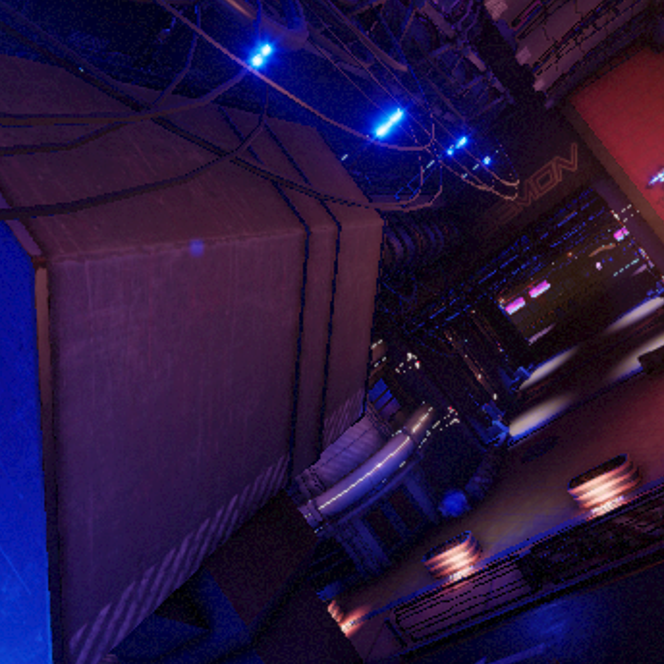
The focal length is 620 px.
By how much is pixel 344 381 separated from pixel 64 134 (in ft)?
27.5

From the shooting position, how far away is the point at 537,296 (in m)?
79.7

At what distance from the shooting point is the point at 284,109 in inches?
1263

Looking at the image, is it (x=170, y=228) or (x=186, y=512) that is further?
(x=186, y=512)

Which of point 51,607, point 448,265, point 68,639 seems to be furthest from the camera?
point 448,265

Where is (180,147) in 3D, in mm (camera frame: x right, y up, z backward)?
(-2167, 2593, -8775)

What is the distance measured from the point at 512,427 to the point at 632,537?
2097 cm

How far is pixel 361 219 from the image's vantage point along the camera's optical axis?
13212mm

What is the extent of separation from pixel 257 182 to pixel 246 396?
11.5ft

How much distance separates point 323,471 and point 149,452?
884 inches

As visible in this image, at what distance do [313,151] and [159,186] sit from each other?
1143 cm

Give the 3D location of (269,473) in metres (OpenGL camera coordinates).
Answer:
(-1.14, -2.54, -10.83)

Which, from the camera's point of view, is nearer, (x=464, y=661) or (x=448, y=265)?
(x=464, y=661)

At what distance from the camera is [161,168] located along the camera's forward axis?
8000 mm

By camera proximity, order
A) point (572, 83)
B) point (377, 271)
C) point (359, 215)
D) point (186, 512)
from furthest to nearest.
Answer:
point (572, 83) > point (377, 271) > point (359, 215) > point (186, 512)

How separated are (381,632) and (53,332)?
20805mm

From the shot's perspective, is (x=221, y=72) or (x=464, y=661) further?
(x=221, y=72)

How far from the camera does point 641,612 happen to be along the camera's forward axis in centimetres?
1473

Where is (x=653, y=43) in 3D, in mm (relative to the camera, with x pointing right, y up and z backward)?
(12850, 11548, -25949)

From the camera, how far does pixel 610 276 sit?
72.6m

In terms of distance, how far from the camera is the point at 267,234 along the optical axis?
9.27 meters

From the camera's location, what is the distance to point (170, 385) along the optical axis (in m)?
7.55

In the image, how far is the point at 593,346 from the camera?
4419 centimetres
